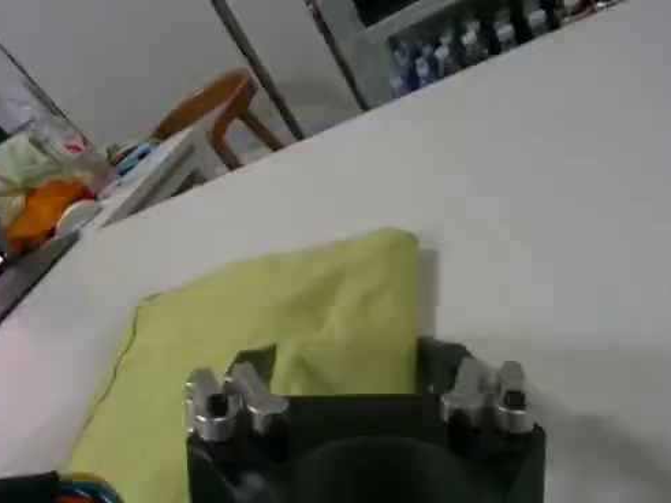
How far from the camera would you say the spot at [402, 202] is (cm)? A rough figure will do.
~34 cm

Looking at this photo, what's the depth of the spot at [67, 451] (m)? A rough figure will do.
~0.33 m

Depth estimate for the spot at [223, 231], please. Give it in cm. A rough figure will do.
~49 cm

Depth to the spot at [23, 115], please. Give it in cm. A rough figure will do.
~253 cm

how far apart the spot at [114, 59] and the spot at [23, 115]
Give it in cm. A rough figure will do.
~81 cm

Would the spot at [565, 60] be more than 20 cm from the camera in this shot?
yes

